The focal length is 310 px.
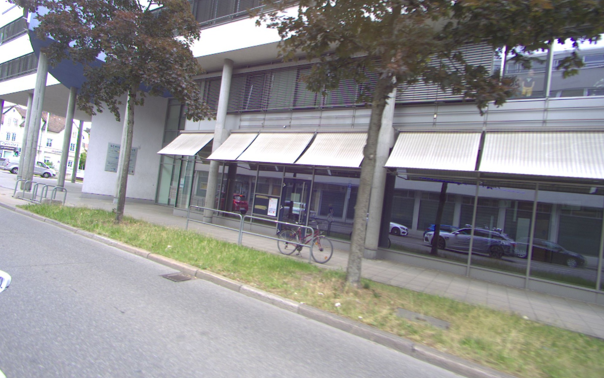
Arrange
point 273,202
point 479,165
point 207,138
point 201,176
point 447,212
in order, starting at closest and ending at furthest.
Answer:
point 479,165 → point 273,202 → point 207,138 → point 201,176 → point 447,212

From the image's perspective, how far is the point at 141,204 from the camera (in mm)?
19629

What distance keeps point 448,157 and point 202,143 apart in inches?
401

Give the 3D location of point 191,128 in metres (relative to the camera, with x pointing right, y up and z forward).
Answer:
(-5.53, 2.89, 15.70)

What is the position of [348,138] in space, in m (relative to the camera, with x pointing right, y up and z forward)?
(1.59, 1.64, 10.71)

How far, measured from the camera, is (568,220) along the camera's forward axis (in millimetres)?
14775

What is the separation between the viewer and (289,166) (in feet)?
40.6

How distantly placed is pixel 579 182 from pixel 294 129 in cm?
885

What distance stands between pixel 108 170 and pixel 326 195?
13713 mm

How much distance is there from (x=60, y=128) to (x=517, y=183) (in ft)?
292

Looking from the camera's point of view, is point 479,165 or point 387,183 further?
point 387,183

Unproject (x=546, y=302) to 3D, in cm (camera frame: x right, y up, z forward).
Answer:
(549, -245, 690)

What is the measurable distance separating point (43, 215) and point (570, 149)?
47.7 ft

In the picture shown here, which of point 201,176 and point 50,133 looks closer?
point 201,176

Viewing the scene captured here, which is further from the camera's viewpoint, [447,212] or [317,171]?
[447,212]

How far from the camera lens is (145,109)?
812 inches

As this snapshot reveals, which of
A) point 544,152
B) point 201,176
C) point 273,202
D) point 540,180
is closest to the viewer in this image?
point 544,152

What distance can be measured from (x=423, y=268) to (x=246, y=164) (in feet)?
26.5

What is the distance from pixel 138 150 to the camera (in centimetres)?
2054

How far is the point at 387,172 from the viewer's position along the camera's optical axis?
33.8ft

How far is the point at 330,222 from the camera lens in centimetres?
1665

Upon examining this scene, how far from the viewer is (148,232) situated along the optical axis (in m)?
8.40

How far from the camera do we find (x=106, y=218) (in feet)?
32.8
